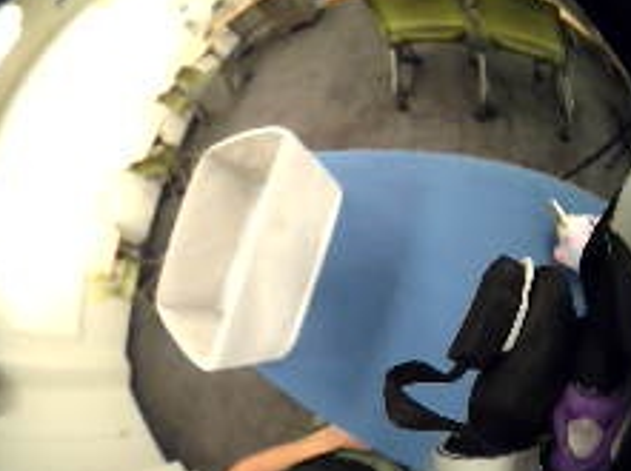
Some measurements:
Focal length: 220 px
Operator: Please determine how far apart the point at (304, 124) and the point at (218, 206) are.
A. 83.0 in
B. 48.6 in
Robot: B.
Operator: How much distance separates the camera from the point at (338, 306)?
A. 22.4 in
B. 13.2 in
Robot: B.
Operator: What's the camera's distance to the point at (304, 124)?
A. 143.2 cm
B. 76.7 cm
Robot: A.
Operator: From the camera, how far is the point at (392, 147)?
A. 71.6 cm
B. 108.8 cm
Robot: B.
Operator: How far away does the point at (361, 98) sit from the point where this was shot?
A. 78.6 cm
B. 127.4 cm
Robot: B.
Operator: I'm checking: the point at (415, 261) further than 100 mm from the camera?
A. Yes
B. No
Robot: A.
